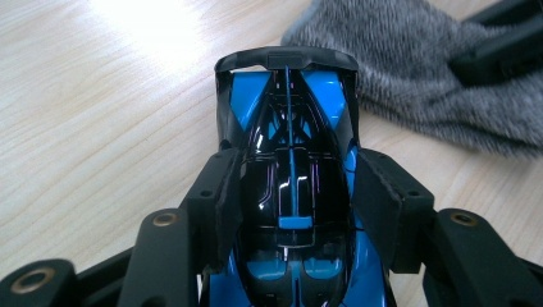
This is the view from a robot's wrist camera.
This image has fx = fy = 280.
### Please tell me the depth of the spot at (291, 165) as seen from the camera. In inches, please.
Approximately 3.5 inches

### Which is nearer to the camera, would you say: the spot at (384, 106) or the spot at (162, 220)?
The spot at (162, 220)

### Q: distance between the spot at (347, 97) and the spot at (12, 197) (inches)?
Approximately 6.5 inches

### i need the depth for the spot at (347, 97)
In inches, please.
Approximately 4.5 inches

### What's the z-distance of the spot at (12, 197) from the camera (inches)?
Approximately 5.3 inches

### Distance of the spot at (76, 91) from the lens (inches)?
Approximately 6.5 inches

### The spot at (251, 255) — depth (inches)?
Approximately 3.4 inches

